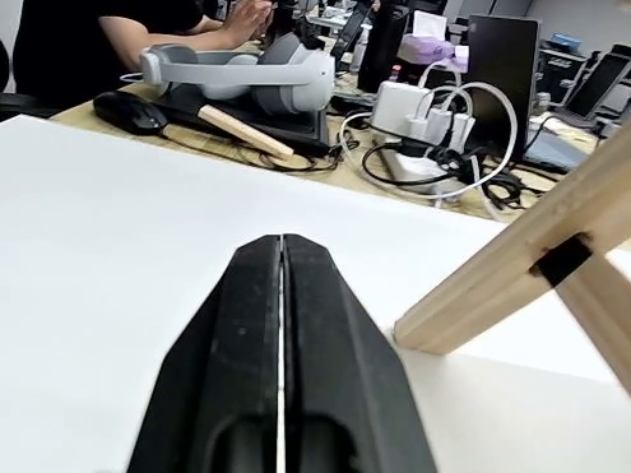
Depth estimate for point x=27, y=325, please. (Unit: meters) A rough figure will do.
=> 0.22
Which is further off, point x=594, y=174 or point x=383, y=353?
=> point x=594, y=174
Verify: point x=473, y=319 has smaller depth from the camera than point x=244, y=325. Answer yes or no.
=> No.
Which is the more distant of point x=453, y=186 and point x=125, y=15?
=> point x=125, y=15
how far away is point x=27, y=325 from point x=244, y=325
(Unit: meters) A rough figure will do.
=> 0.23
